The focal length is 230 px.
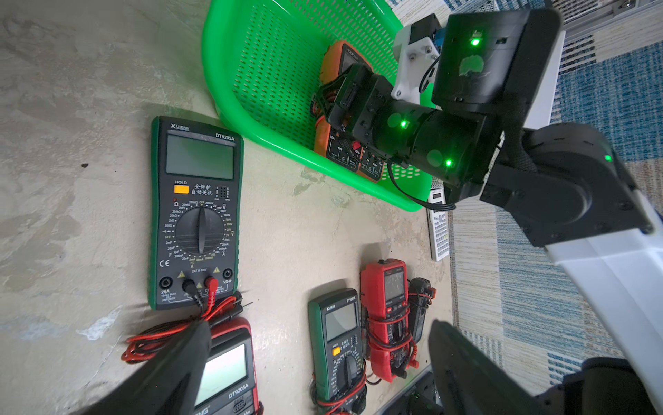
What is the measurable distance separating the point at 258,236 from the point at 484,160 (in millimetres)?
246

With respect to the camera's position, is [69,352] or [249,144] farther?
[249,144]

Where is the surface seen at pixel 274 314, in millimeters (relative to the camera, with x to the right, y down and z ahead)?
(-60, 137, 300)

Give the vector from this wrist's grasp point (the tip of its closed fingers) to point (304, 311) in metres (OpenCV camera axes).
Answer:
(-0.023, 0.096, 0.234)

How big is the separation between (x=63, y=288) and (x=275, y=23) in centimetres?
35.5

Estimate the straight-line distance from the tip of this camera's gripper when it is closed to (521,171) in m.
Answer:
0.175

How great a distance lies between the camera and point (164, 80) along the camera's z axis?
237 millimetres

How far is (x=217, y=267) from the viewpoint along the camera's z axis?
235 millimetres

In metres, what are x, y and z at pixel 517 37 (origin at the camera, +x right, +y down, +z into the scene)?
(0.125, -0.097, 0.146)

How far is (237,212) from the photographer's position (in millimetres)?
252

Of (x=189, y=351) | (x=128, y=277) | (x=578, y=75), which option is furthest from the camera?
(x=578, y=75)

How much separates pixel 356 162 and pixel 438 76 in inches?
6.93

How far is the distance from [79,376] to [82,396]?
0.051ft

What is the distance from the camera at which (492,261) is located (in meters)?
0.635

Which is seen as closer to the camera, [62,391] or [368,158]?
[62,391]

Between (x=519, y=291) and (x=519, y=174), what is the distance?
1.991 feet

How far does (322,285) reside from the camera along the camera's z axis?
1.162 ft

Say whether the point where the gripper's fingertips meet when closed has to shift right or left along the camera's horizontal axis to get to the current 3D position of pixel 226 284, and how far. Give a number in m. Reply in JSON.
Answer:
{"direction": "left", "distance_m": 0.098}

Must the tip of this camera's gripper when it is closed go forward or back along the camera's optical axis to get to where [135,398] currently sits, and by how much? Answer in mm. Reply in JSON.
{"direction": "back", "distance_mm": 35}

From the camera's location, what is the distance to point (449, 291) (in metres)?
0.645

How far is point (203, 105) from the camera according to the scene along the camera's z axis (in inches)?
10.19

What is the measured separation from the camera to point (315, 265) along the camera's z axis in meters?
0.347

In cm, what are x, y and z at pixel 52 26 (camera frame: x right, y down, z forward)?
(-21.9, -13.4, 18.8)

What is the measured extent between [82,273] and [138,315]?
56mm

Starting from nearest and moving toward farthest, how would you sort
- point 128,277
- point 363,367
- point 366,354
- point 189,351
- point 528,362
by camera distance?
point 189,351, point 128,277, point 363,367, point 366,354, point 528,362

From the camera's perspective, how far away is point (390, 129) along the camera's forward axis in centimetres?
24.2

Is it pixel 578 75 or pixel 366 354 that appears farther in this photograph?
pixel 578 75
